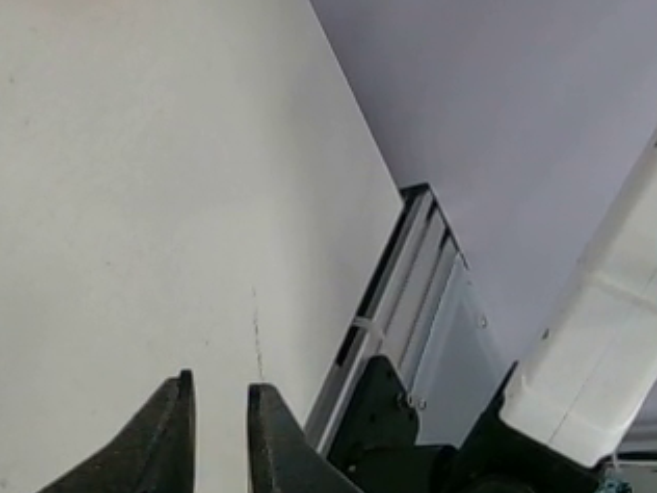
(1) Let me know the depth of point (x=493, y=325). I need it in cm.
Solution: about 75.7 cm
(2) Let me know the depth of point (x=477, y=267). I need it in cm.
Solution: about 72.9 cm
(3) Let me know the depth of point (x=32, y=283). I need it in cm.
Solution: about 32.0 cm
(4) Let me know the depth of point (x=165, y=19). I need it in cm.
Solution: about 43.2 cm
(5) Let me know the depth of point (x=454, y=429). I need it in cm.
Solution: about 64.7 cm
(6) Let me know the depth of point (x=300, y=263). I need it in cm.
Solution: about 50.3 cm
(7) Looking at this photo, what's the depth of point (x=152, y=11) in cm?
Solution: about 42.5 cm
